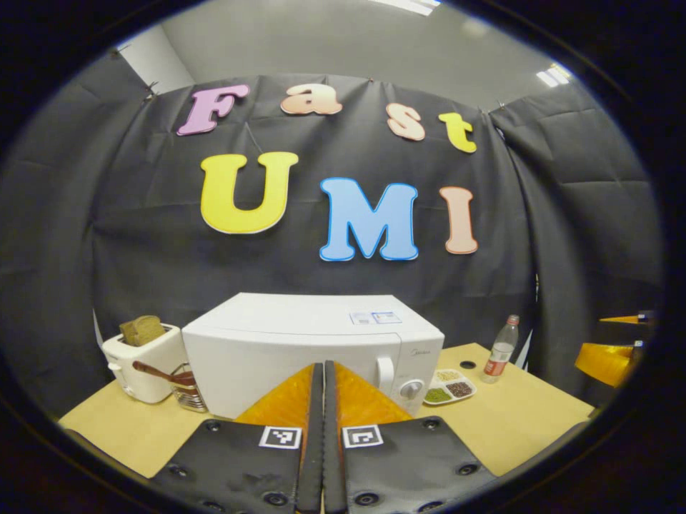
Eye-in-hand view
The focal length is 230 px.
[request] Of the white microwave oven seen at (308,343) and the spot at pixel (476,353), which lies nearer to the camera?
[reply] the white microwave oven seen at (308,343)
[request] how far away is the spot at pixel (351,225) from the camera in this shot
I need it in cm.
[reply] about 79.8cm
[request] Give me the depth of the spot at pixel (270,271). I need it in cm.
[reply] about 73.5cm
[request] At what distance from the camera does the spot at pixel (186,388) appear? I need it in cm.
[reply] about 31.4cm
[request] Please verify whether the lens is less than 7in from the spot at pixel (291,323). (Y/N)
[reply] N
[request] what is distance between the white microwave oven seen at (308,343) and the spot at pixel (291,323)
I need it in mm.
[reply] about 86mm
